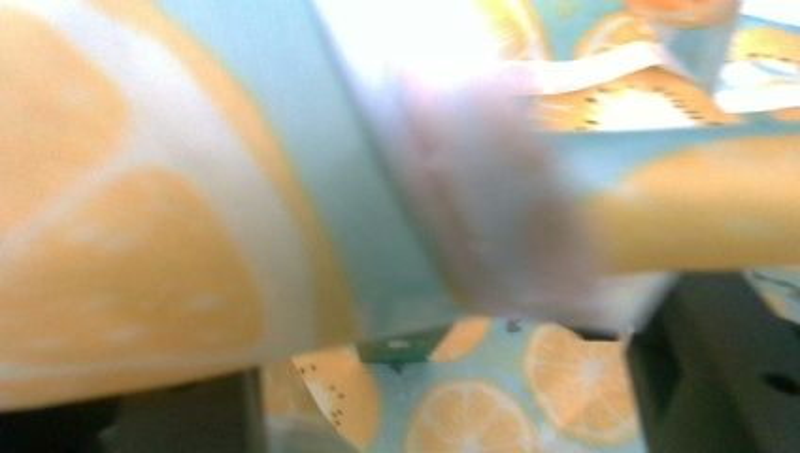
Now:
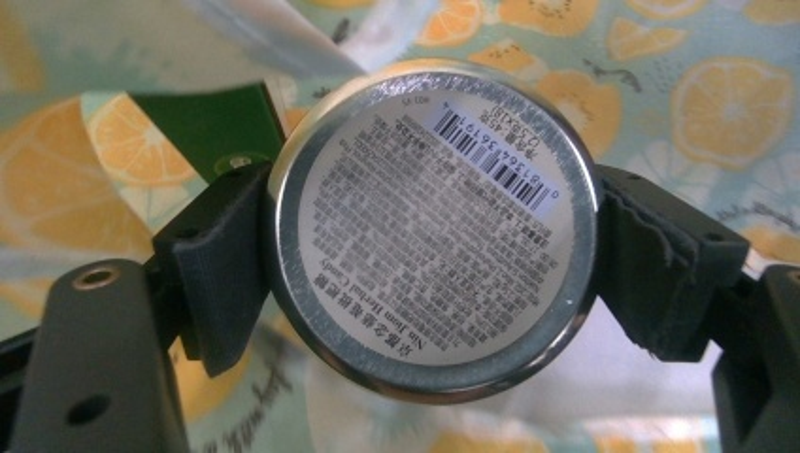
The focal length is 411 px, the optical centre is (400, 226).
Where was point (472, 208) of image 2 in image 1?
out of view
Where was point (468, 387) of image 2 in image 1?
moved
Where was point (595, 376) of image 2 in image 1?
out of view
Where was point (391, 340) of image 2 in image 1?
out of view
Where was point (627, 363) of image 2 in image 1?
out of view
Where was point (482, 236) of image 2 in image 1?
out of view
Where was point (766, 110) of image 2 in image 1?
out of view
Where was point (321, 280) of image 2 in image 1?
out of view
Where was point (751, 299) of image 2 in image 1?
on the gripper
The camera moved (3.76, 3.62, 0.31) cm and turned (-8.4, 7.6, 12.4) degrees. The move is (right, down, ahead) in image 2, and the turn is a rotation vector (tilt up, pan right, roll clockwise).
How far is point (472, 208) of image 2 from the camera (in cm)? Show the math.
Same point in image 1: out of view, so can't triangulate
Depth: about 7.5 cm
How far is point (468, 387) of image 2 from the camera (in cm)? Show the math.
Same point in image 1: it moved, so can't triangulate
Depth: about 7.3 cm
